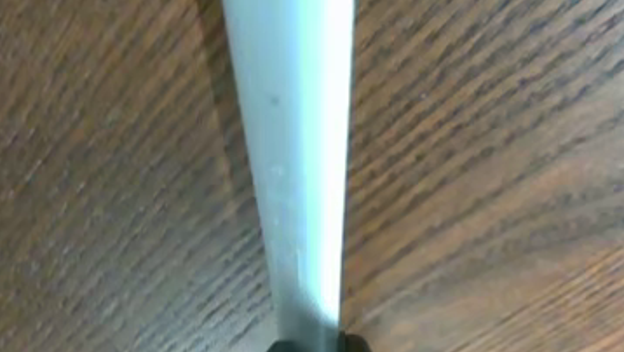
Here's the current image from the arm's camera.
Pixel 166,298 lies at roughly 4.1 in from the camera.
Relative to the camera, pixel 400,272 sits at a depth of 3.8 in.
Of pixel 206,344 and pixel 18,75, the one nearer the lens is pixel 18,75.
Pixel 258,35 has a depth from the camera of 3.1 in.
